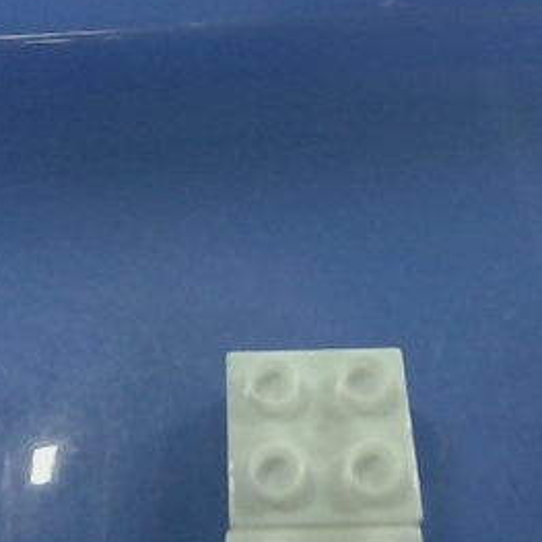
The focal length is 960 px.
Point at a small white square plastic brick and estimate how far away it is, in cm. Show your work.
Position in the image: (322, 454)
Edge pixels: (230, 439), (411, 436)
Apparent size = √((411 − 230)² + (439 − 436)²) = 181 px
Physical size ≈ 3.1 cm
Distance = focal length × physical size ÷ apparent size = 960 × 3.1 ÷ 181 = 16.4 cm
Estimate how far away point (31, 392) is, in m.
0.190
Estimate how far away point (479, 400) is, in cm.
19.1
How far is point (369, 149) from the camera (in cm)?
22.5
